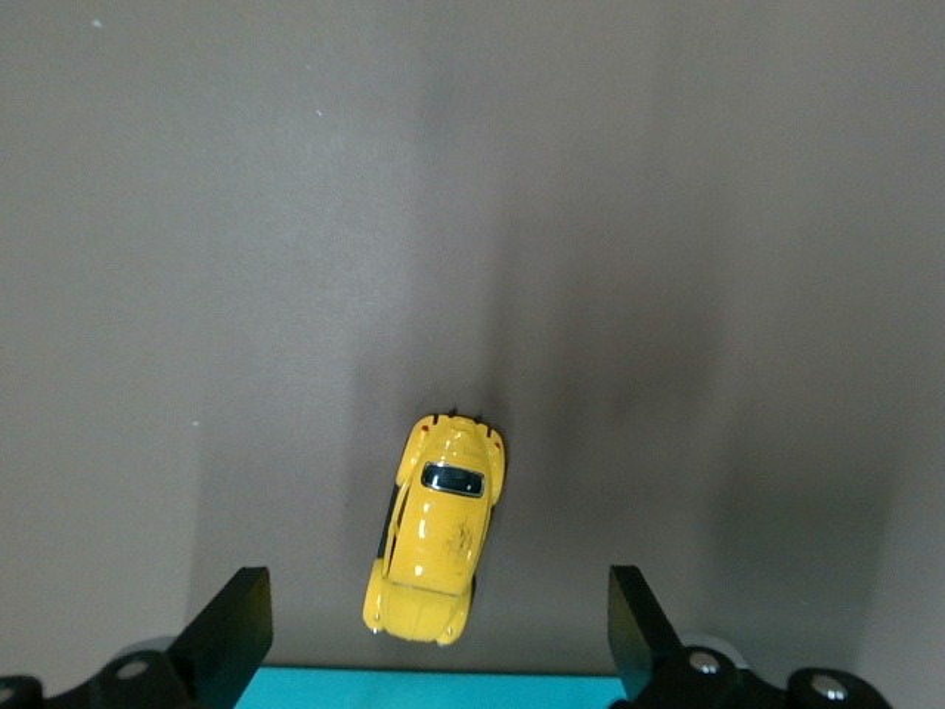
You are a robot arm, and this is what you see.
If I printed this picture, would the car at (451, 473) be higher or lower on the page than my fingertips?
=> higher
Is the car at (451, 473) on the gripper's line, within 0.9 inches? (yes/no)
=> yes
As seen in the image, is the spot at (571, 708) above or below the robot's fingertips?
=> below
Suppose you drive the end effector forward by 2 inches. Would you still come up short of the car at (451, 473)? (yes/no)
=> yes
